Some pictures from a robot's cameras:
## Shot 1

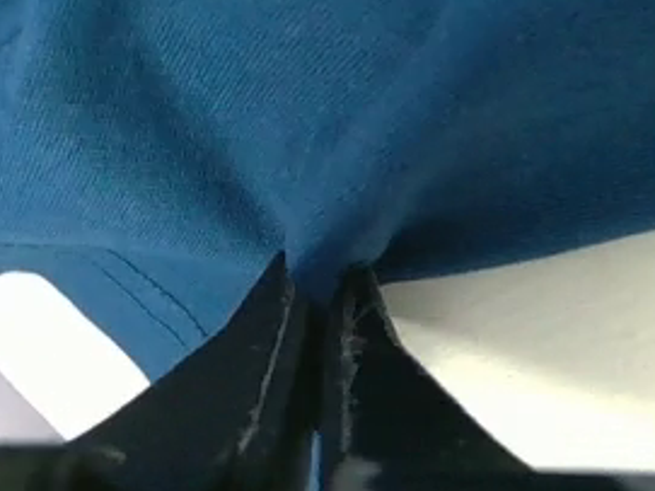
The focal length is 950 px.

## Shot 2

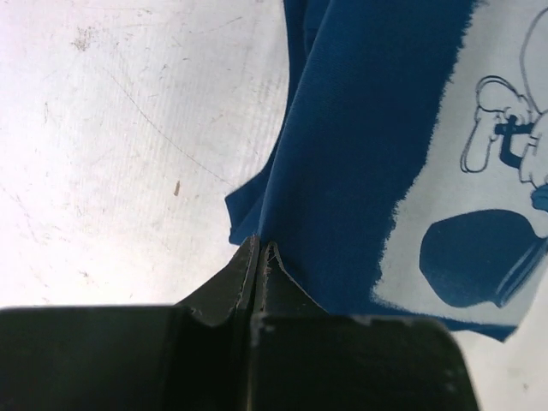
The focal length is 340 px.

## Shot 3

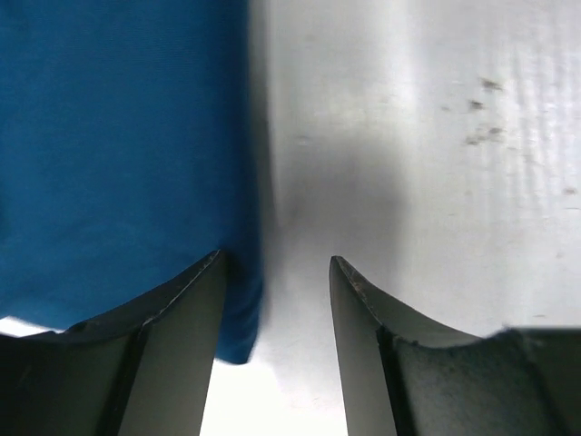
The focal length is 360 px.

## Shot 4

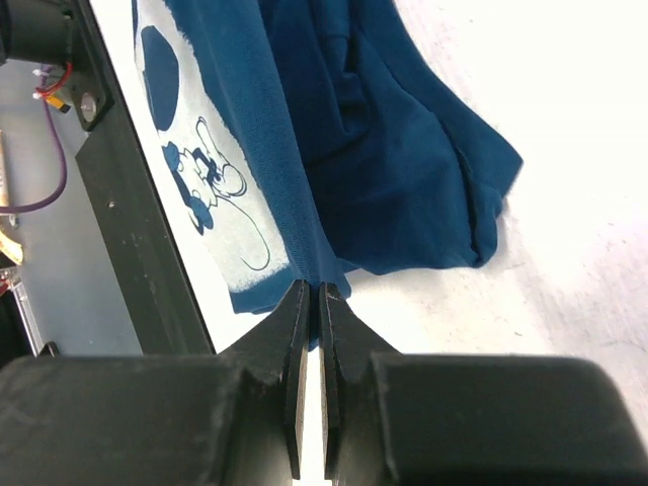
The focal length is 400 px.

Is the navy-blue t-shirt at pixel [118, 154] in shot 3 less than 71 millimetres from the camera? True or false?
False.
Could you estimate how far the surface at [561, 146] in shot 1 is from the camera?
I'd estimate 112 millimetres.
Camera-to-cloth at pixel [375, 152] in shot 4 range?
Looks like 220 millimetres.
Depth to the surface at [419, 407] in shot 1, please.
89 millimetres from the camera.
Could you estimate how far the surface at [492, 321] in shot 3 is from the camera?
It's about 146 millimetres away.
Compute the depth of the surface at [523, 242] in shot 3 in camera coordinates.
Depth: 134 millimetres.
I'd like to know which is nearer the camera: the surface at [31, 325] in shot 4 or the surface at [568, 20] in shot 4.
Closer: the surface at [568, 20] in shot 4
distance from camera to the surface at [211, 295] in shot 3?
About 124 millimetres from the camera.
